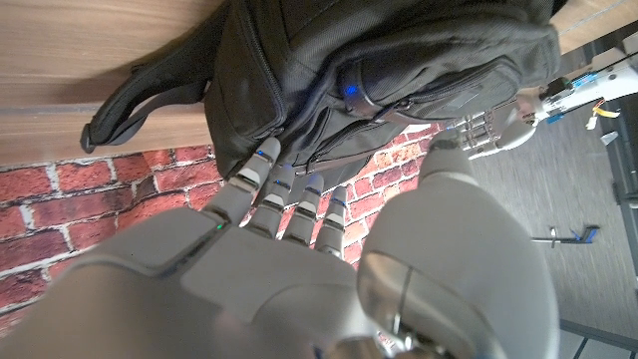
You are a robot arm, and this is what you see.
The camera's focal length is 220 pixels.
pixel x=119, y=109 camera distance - 29.5 centimeters.
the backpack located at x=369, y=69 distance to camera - 16.2 centimeters.
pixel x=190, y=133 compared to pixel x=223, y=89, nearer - Pixel x=223, y=89.
